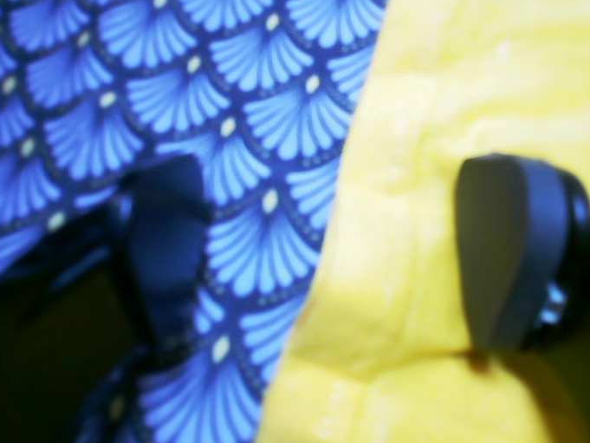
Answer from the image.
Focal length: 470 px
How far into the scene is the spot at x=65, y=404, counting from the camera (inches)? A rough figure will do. Depth: 3 in.
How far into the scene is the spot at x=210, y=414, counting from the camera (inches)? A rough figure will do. Depth: 5 in.
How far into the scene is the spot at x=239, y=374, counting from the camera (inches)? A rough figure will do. Depth: 5 in.
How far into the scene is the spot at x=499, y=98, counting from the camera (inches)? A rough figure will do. Depth: 5 in.
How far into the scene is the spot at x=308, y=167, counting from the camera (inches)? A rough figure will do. Depth: 5 in.
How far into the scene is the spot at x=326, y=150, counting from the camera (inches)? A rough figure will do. Depth: 5 in.
